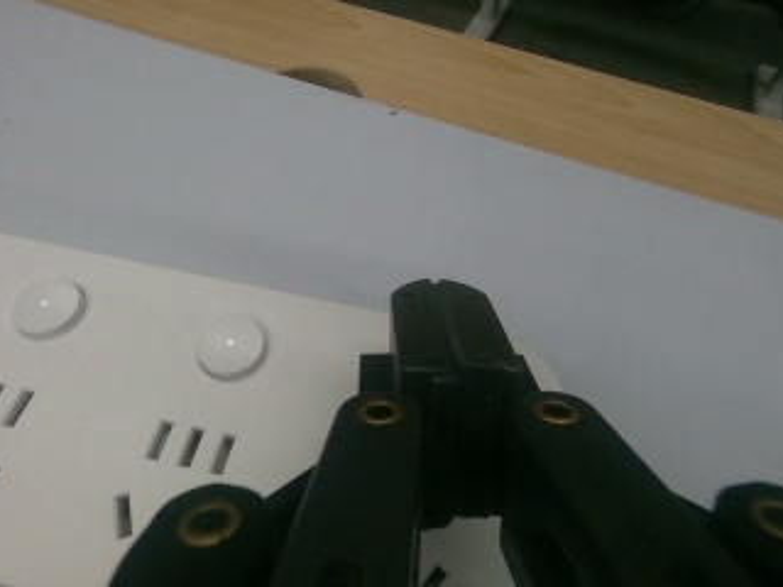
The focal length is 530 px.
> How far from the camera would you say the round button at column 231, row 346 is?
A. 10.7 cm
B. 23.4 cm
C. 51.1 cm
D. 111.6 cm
A
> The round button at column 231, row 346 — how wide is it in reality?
1.4 cm
